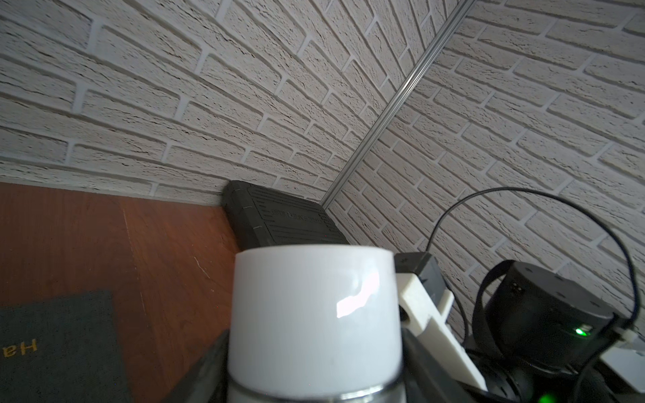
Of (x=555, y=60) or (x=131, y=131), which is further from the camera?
(x=555, y=60)

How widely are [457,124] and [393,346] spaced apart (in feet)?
2.63

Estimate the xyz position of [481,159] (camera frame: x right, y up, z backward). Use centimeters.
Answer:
(47.7, 13.2, -65.6)

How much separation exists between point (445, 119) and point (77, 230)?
91.3cm

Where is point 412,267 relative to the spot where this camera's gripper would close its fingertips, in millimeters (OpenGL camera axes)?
(66, 11, -64)

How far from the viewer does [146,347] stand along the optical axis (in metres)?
0.28

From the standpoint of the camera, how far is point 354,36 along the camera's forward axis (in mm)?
581

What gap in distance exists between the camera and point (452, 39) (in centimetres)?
73.5

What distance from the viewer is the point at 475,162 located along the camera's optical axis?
0.66 metres

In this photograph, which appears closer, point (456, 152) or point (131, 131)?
point (131, 131)

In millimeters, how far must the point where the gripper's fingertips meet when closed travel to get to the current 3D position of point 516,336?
196

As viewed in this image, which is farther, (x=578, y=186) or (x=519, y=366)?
(x=578, y=186)

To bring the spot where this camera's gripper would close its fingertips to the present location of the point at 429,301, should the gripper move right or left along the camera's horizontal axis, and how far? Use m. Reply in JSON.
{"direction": "right", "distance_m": 0.073}

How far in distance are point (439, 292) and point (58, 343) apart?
381 millimetres

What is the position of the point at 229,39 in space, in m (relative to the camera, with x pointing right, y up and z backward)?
(-0.166, 0.298, -0.426)

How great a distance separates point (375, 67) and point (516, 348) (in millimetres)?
716

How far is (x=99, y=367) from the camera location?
244 millimetres

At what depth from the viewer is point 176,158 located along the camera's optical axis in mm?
505

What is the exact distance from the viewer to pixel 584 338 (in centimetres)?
17.0

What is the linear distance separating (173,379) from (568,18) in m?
1.08

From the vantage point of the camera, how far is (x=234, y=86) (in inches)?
19.11

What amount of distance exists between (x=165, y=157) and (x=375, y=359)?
56.8cm

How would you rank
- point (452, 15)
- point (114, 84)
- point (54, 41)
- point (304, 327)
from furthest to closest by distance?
point (452, 15) → point (114, 84) → point (54, 41) → point (304, 327)

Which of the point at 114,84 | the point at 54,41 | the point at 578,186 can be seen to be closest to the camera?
the point at 54,41

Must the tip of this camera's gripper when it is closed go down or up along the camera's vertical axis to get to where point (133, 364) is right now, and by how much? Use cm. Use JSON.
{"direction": "down", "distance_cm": 12.2}

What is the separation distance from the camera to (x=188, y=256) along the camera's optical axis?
42.8cm

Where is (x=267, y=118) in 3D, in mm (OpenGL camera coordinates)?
(-129, 214, -577)
